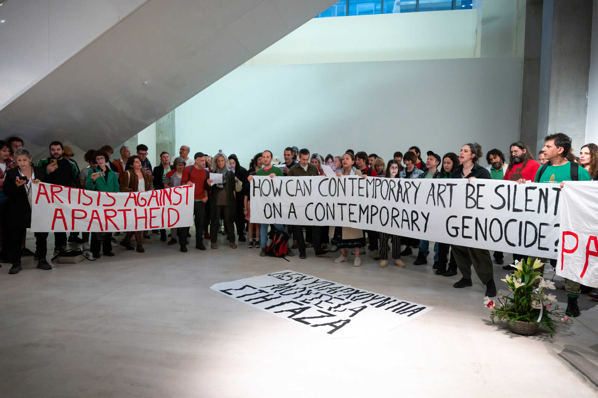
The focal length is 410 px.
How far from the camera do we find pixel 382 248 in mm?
5941

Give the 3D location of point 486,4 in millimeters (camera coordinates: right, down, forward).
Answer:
(5137, -5320, 11266)

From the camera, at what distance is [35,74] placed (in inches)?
258

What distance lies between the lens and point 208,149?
12516mm

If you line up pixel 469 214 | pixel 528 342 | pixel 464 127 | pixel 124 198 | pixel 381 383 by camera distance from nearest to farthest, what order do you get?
pixel 381 383 < pixel 528 342 < pixel 469 214 < pixel 124 198 < pixel 464 127

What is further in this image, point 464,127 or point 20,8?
point 464,127

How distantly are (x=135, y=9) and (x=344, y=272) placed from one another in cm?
489

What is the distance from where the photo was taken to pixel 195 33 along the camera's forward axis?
7066mm

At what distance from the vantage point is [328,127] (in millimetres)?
11641

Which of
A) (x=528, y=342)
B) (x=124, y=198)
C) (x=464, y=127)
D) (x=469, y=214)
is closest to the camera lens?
(x=528, y=342)

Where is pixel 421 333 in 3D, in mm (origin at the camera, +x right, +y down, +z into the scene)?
(1022, 1123, 3441)

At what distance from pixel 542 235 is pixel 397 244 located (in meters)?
2.09

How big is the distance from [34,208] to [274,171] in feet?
11.1

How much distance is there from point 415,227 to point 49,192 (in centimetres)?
492

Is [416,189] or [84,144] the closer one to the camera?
[416,189]

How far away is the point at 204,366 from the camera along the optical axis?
9.41ft

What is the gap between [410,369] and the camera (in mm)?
2824

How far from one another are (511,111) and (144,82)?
347 inches

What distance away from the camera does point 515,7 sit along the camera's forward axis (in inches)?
436

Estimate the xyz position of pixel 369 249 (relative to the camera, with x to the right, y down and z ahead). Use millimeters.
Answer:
(1177, 841, 6859)

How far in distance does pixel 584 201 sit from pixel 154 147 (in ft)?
38.4

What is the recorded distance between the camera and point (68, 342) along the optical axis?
3197 millimetres

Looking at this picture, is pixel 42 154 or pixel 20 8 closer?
pixel 20 8
